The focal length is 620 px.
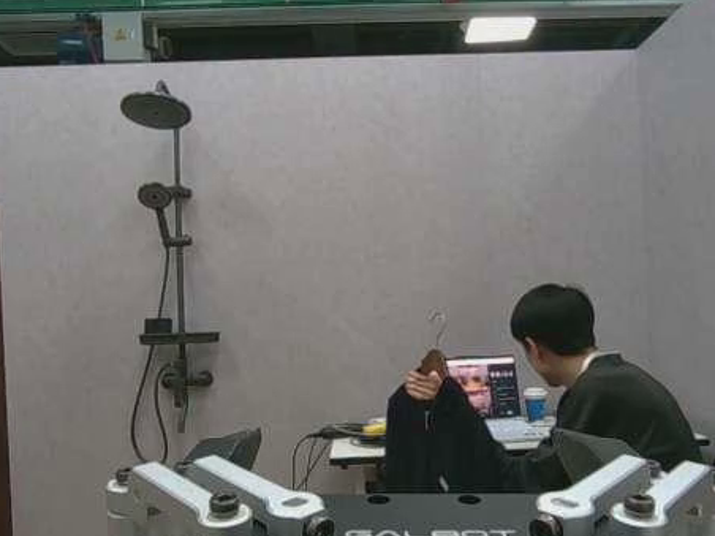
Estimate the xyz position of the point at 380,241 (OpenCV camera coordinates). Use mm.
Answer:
(92, -105, 2460)

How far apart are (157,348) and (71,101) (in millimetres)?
1034

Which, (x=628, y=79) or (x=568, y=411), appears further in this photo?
(x=628, y=79)

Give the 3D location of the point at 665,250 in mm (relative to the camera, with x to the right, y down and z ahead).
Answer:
(1154, -65, 2283)

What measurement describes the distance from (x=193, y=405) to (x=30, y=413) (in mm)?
638

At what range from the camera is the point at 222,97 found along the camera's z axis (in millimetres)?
2503

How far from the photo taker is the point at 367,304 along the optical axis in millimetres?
2444

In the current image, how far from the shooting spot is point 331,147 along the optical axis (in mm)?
2486

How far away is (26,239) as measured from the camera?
2475 mm

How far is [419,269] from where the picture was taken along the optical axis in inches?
96.51

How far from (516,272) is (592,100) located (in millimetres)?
762

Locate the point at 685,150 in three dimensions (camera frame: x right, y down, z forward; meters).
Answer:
(1.147, -0.410, 2.137)

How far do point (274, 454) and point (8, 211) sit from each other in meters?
1.415

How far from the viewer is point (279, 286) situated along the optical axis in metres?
2.453

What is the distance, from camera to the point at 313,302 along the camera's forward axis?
2.447 meters

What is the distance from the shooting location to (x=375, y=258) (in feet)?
8.057

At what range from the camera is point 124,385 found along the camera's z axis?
2.431 metres

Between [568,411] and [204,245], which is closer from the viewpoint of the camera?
[568,411]

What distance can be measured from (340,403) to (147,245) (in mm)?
981

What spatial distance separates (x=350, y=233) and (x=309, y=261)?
0.197m
